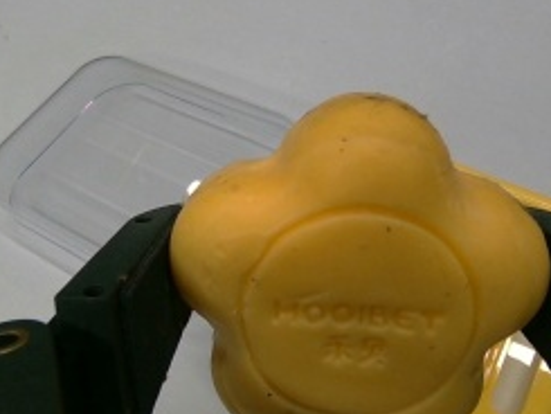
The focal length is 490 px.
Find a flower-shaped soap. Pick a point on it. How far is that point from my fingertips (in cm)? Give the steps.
Where the fingertips would meet: at (346, 248), depth ≈ 11.2 cm
Flower-shaped soap: at (363, 259), depth ≈ 6.6 cm
Forward = object depth - fingertip depth = 6.6 - 11.2 = -4.6 cm
Right of the fingertips ≈ -0.1 cm
Down from the fingertips ≈ -0.1 cm
Total distance = √(forward² + right² + down²) = √((-4.6)² + (-0.1)² + (-0.1)²) = 4.6 cm
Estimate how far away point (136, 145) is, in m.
0.24
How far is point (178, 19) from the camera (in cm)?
28.7
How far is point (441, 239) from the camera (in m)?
0.07
